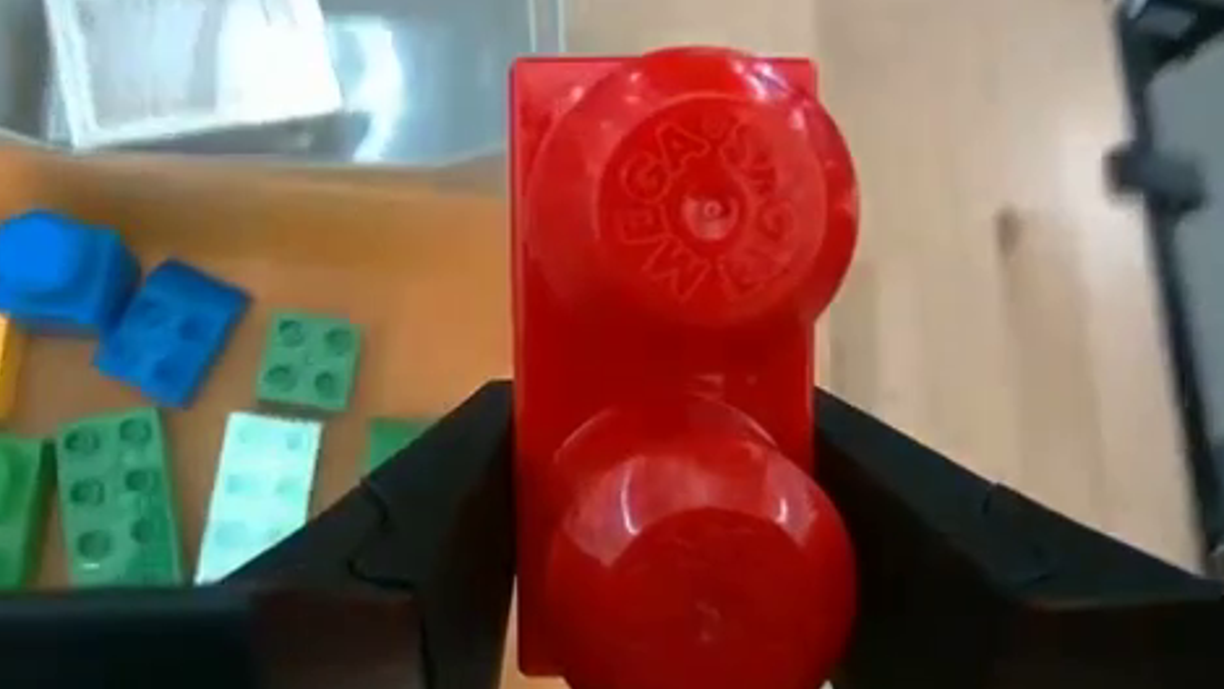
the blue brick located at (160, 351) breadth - 34 millimetres
